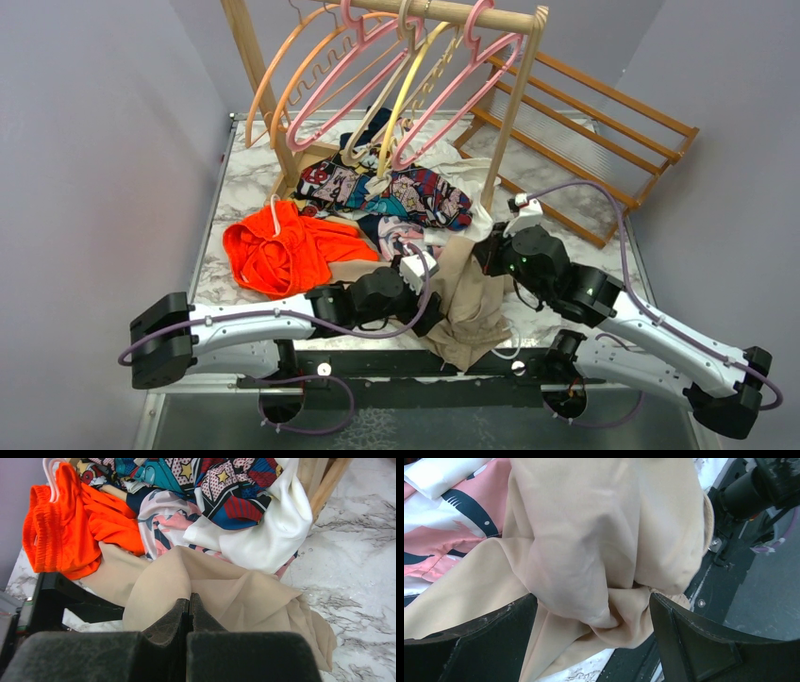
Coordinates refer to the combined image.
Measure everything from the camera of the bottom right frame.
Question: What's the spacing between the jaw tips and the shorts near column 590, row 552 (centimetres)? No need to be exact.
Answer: 4

